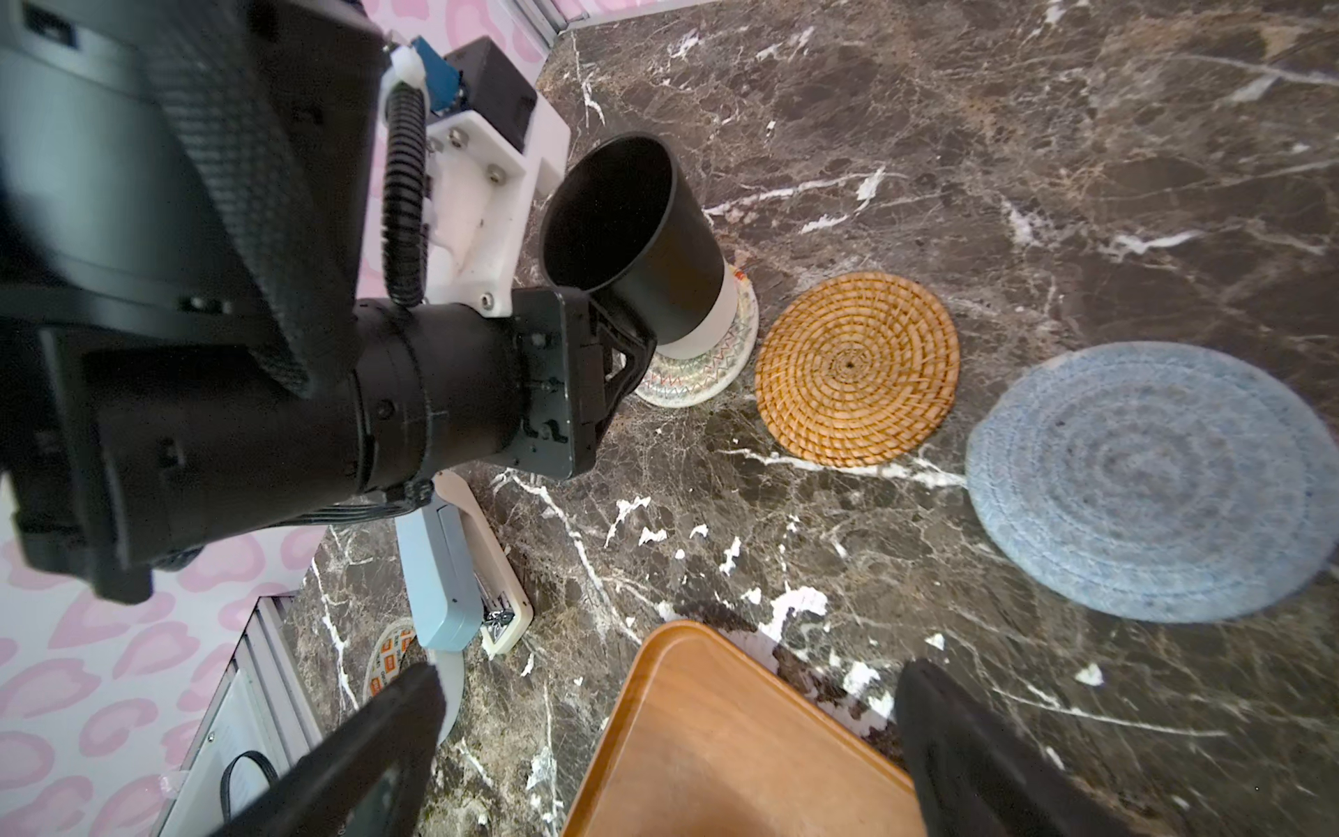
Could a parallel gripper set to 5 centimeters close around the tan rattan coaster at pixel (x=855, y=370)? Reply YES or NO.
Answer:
NO
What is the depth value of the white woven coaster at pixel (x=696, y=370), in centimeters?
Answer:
30.7 centimeters or so.
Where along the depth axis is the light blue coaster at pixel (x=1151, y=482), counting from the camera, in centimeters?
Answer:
Close to 18.5 centimeters.
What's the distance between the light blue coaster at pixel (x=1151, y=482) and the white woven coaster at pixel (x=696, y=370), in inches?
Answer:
Best guess: 8.5 inches.
